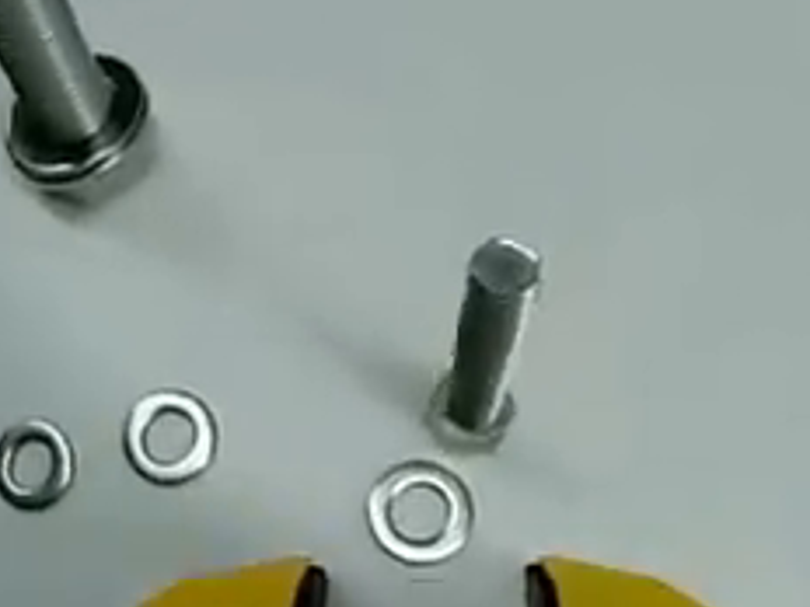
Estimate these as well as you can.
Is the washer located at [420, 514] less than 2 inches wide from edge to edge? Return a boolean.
true
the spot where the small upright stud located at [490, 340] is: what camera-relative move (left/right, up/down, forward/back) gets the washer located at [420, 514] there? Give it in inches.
0.3 inches to the right, then 1.5 inches up, then 1.2 inches back
